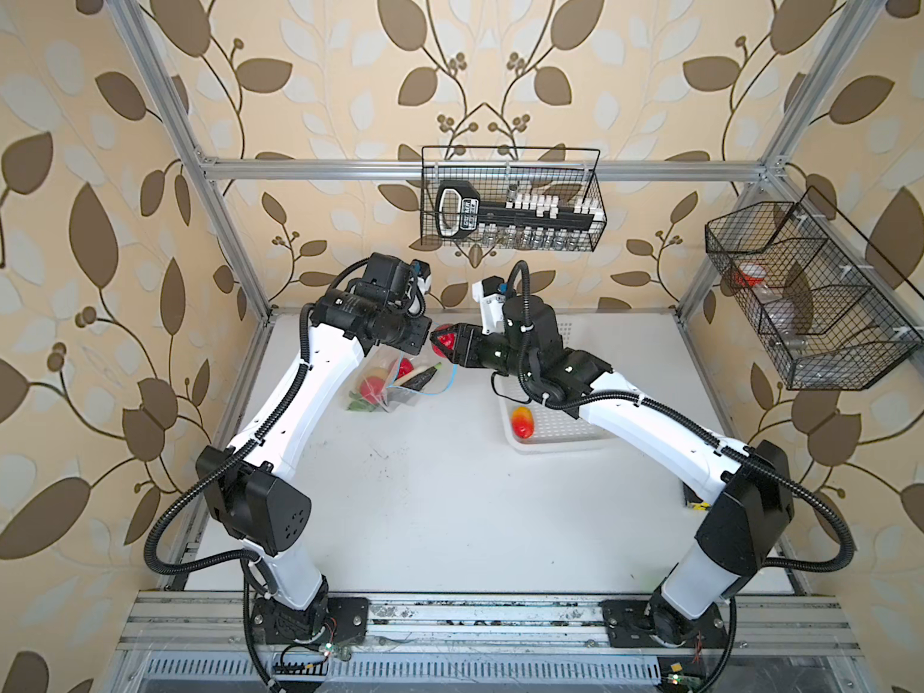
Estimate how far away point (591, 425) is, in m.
0.56
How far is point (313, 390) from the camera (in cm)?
49.0
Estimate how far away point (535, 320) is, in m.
0.57
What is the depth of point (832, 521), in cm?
40.5
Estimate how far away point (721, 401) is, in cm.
109.9
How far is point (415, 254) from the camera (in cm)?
111.2
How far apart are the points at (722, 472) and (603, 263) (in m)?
0.78
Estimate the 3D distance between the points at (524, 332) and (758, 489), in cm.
31.6
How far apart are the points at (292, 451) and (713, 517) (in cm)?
44.5
